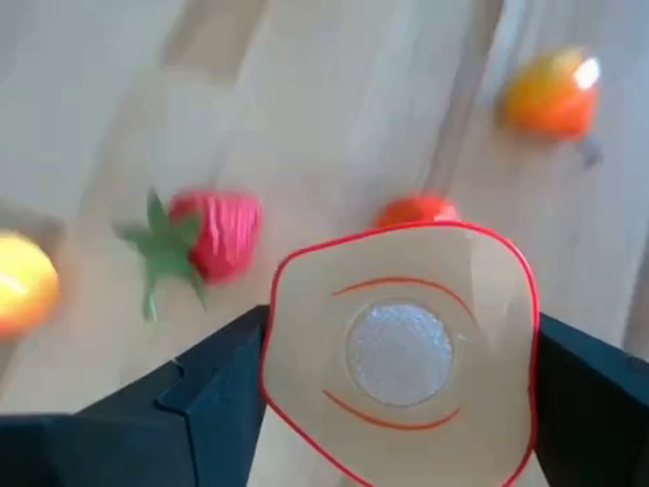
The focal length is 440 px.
Can you tell how far the red-rimmed fruit slice near (399, 348) is from the camera? Answer in a sentence. The red-rimmed fruit slice near (399, 348) appears at a camera distance of 0.084m.
Could you check which is nearer to the camera, the point at (417, 414) or the point at (4, 254)? Answer in a sentence. When the point at (417, 414) and the point at (4, 254) are compared by distance to the camera, the closer is the point at (417, 414).
Quick check: how far is the point at (565, 60) from the point at (107, 56)? Answer in a sentence. The point at (107, 56) lies at a distance from the point at (565, 60) of about 0.170m.
How far is the point at (495, 107) from the red-rimmed fruit slice near (399, 348)? Answer in a sentence. The distance of the point at (495, 107) from the red-rimmed fruit slice near (399, 348) is about 0.130m.
Now find how far the point at (417, 414) is from the point at (4, 254). Answer in a sentence. The Euclidean distance from the point at (4, 254) to the point at (417, 414) measures 0.133m.
The point at (223, 315) — depth? Answer in a sentence. Seen from the camera, the point at (223, 315) lies at a depth of 0.162m.
Report the point-to-point distance between the point at (223, 315) and the point at (134, 146). Answer in a sentence. The direct distance between the point at (223, 315) and the point at (134, 146) works out to 0.071m.
